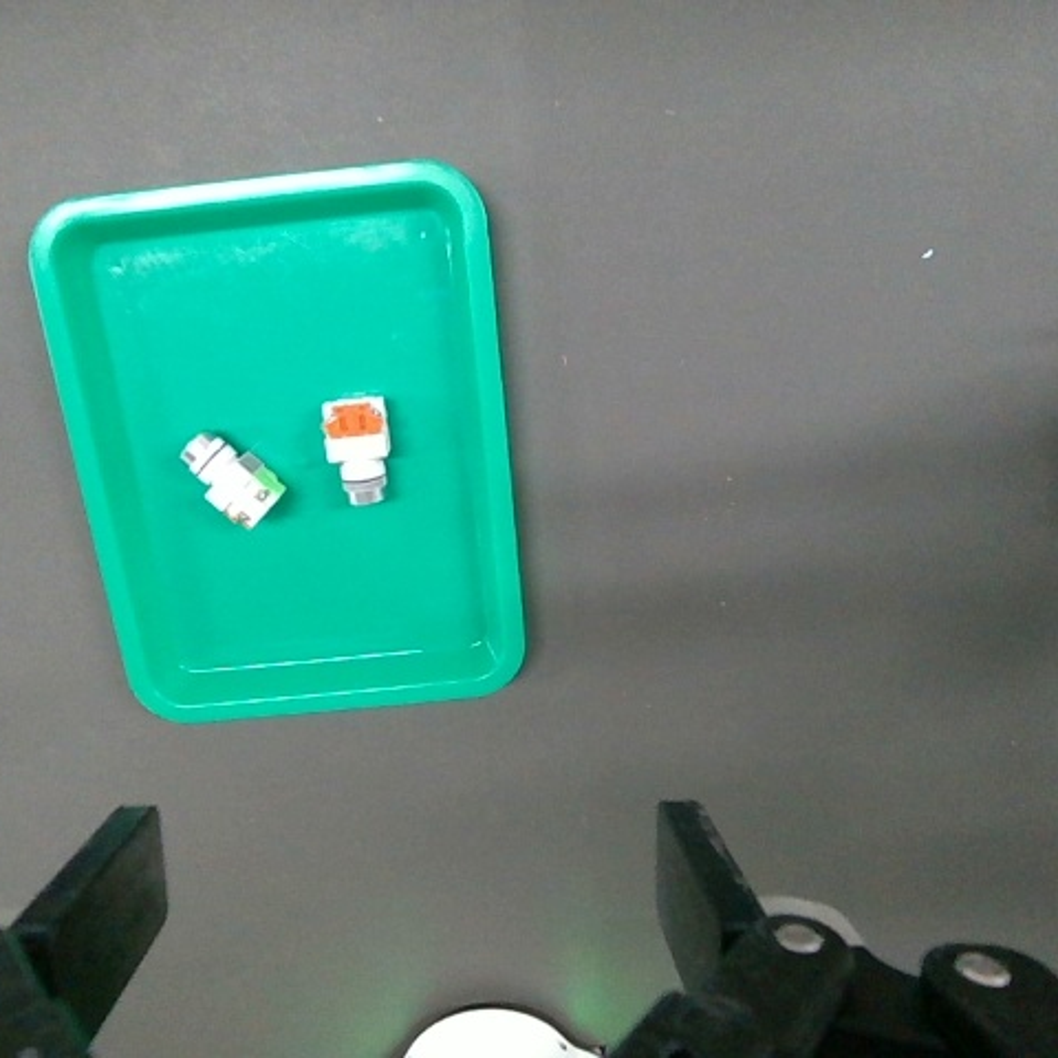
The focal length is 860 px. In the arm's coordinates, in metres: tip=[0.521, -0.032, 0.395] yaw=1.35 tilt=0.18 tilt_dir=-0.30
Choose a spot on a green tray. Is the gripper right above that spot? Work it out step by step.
Green tray: at (285, 640)
Where the gripper would land: (459, 474)
Gap right in the picture ≈ -0.122 m
Gap up in the picture ≈ -0.113 m
Picture right, in the arm's axes = (cos(yaw), sin(yaw)) = (cos(1.35), sin(1.35)) = (0.219, 0.976)
Picture up, in the arm's axes = (-sin(yaw), cos(yaw)) = (-0.976, 0.219)
Move = gap right × picture right + gap up × picture up = -0.122 × (0.219, 0.976) + (-0.113) × (-0.976, 0.219) = (0.084, -0.144) m
Target = tip + move = (0.521, -0.032) + (0.084, -0.144) = (0.605, -0.176) m
Length of the move = √(0.084² + (-0.144)²) = 0.167 m
Lined up (within 0.02 m)? 0.167 ≥ 0.02, so no
